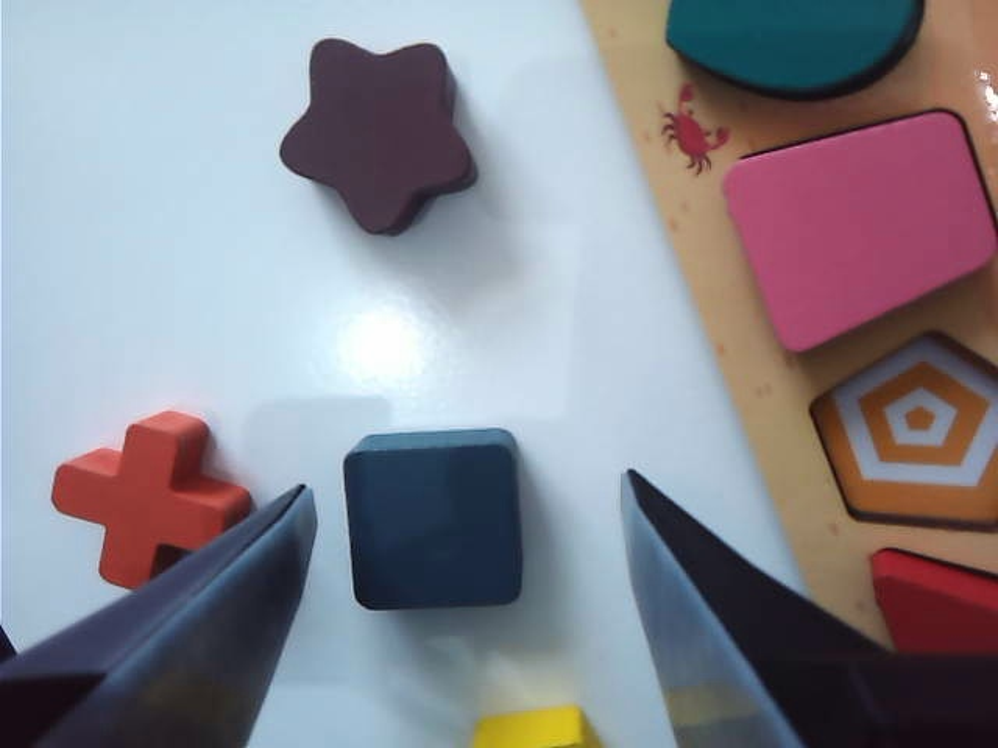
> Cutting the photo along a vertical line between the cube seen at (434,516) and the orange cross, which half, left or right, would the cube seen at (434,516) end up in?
right
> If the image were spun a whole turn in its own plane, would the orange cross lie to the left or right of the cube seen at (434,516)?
left
